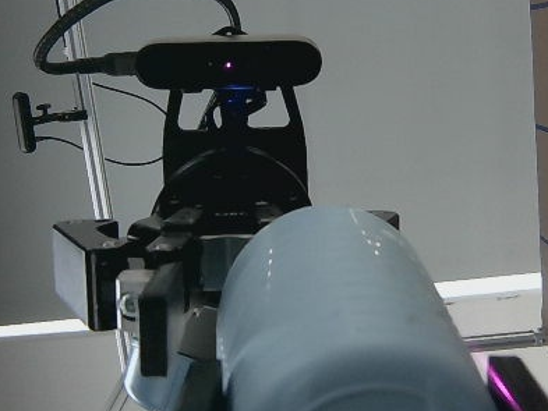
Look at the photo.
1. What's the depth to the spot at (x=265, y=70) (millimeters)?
302mm
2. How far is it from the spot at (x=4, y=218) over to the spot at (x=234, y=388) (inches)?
106.3in
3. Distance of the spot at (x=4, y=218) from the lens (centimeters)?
262.9cm
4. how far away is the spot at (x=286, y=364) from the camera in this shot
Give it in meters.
0.132m
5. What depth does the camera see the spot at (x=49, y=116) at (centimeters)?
132.3cm
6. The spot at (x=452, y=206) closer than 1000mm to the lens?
no
